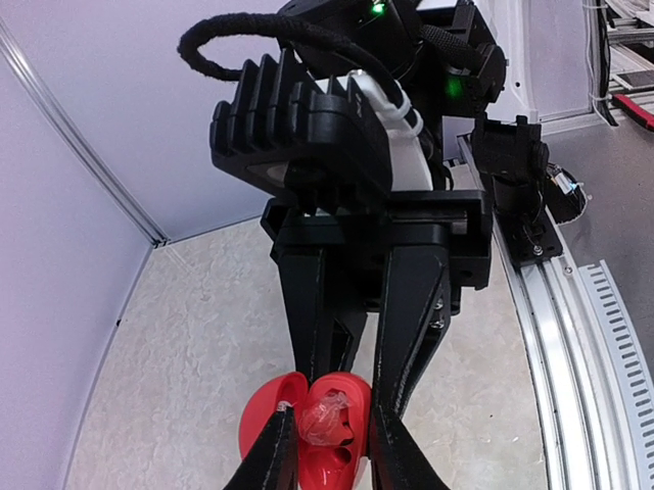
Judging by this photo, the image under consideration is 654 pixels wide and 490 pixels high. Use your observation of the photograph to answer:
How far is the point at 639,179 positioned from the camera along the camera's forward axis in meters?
0.389

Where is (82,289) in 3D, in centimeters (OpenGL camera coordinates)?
(-50.4, -9.0, -61.9)

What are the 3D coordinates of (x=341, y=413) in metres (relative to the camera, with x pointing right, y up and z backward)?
(0.004, -0.052, -0.104)

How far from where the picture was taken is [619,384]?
25.6 centimetres

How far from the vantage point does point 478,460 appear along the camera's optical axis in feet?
0.910

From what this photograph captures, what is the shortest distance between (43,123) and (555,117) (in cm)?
102.2

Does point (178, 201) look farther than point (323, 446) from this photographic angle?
Yes

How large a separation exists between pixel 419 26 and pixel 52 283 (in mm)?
724

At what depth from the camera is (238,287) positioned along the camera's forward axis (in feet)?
1.893

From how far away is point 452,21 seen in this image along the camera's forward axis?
0.201 metres

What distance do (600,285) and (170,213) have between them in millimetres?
842

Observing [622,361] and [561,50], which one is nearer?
[622,361]

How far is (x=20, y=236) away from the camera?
0.502m

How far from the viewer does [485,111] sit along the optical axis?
0.353 m

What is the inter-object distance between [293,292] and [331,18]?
0.397 ft

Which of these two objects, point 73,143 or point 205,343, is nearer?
point 205,343

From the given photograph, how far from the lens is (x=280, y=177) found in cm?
9.1

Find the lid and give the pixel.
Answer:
(263, 417)
